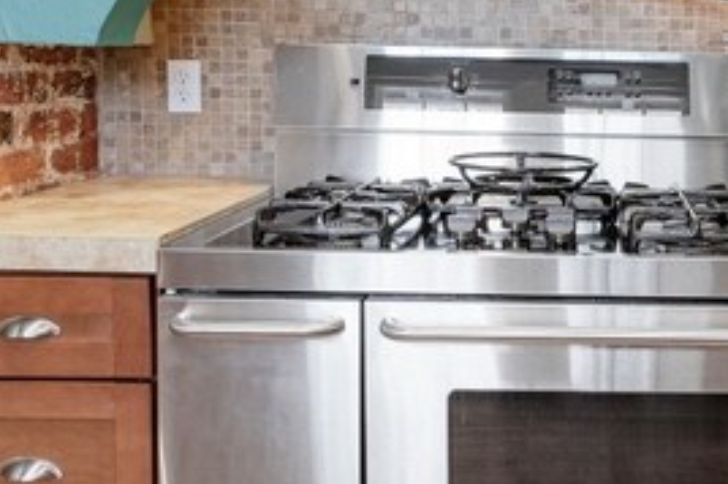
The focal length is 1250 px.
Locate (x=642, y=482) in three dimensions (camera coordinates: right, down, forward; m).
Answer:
(0.41, 0.35, 1.86)

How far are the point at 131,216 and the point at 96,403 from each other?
1.07ft

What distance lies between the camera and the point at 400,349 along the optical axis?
1847 millimetres

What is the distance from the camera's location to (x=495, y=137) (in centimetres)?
249

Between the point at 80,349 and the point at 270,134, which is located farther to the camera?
the point at 270,134

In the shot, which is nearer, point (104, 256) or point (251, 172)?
point (104, 256)

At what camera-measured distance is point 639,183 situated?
247cm

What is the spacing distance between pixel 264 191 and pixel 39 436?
2.49 ft

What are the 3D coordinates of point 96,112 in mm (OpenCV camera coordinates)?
(-568, -275, 2645)

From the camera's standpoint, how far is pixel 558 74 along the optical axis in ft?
8.18

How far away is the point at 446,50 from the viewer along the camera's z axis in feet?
8.21

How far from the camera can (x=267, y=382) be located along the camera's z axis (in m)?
1.86

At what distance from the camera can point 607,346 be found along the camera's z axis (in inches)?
71.8

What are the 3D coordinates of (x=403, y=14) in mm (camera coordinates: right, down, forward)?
(82, -472, 2573)

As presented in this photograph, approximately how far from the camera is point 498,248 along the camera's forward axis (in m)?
1.91

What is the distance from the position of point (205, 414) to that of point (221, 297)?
174 mm

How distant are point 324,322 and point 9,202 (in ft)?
2.27

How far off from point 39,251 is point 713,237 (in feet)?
3.33

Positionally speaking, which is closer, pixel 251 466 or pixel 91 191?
pixel 251 466

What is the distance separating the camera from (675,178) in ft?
8.12

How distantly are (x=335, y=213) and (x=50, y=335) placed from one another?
497mm
